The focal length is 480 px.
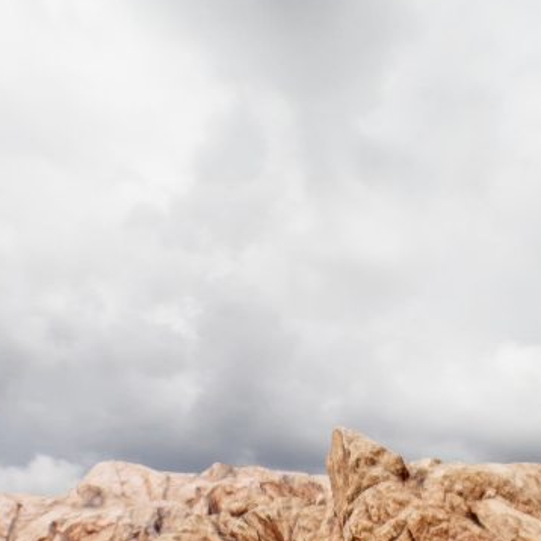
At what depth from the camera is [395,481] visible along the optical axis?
70250 millimetres

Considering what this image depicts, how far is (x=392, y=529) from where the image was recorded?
200 ft

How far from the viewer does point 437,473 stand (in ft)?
239

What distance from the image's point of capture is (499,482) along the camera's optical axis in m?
71.1

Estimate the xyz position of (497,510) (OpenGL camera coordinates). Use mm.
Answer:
(34343, -37534, -66385)

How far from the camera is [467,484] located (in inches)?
2782

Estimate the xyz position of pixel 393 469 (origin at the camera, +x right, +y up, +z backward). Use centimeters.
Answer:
(1971, -3295, -7172)

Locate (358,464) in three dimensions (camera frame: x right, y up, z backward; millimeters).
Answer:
(14135, -31888, -71541)

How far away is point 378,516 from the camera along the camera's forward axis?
205 feet

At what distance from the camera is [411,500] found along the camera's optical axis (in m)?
64.3

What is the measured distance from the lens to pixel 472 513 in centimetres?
6545

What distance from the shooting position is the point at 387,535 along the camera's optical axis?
60.3 metres
